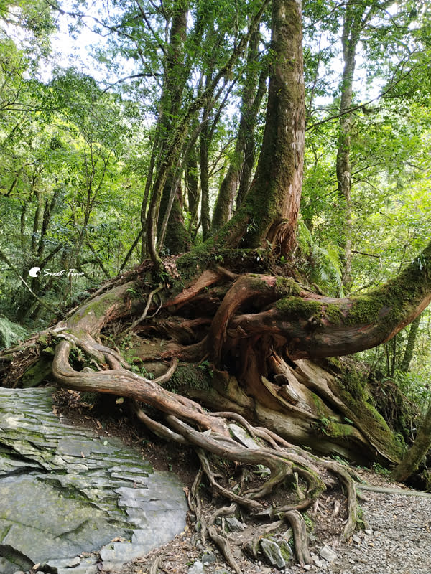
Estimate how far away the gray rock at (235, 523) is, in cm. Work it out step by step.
Edge pixels: (225, 525), (245, 525)
Physical size ≈ 18.1 cm
Size in pixels = 245 − 225 = 20 px
Focal length ≈ 340 px
Depth = focal length × physical size / size in pixels = 340 × 18.1 / 20 = 307.7 cm
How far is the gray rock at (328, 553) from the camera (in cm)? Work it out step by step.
Edge pixels: (321, 548), (334, 561)
Physical size ≈ 15.1 cm
Size in pixels = √((334 − 321)² + (561 − 548)²) = 18 px
Depth = focal length × physical size / size in pixels = 340 × 15.1 / 18 = 285.2 cm
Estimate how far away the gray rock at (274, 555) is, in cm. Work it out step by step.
Edge pixels: (265, 538), (280, 569)
Physical size ≈ 28.0 cm
Size in pixels = √((280 − 265)² + (569 − 538)²) = 34 px
Depth = focal length × physical size / size in pixels = 340 × 28.0 / 34 = 280.0 cm
